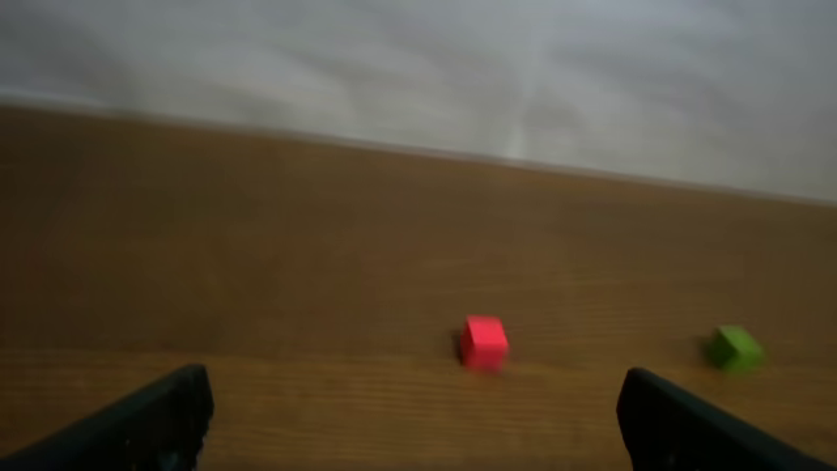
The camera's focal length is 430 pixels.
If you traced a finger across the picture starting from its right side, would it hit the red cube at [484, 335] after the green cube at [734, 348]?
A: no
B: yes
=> B
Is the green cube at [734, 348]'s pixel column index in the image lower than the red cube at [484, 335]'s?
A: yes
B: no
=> B
